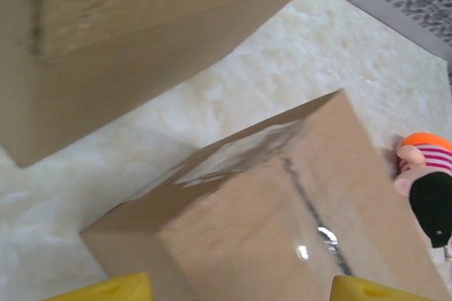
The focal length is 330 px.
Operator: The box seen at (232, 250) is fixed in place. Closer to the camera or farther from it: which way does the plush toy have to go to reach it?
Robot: Closer
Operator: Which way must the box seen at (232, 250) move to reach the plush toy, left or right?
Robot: Right
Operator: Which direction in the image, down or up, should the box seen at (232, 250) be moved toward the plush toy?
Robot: Up
